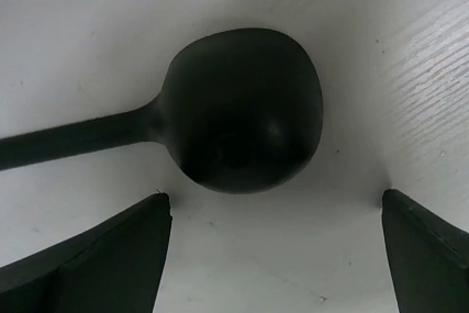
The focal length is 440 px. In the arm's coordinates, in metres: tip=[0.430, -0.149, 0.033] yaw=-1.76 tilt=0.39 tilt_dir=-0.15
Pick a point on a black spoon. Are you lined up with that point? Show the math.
Black spoon: at (236, 113)
Spot straight below the gripper: (276, 197)
Error right in the picture ≈ -0.007 m
Error up in the picture ≈ 0.042 m
Picture right, in the arm's axes = (cos(yaw), sin(yaw)) = (cos(-1.76), sin(-1.76)) = (-0.188, -0.982)
Picture up, in the arm's axes = (-sin(yaw), cos(yaw)) = (0.982, -0.188)
Move = error right * picture right + error up * picture up = -0.007 * (-0.188, -0.982) + 0.042 * (0.982, -0.188) = (0.043, -0.001) m
New position = tip + move = (0.430, -0.149) + (0.043, -0.001) = (0.473, -0.150) m
Length of the move = sqrt(0.043^2 + (-0.001)^2) = 0.043 m
Lined up (within 0.02 m)? 0.043 >= 0.02, so no
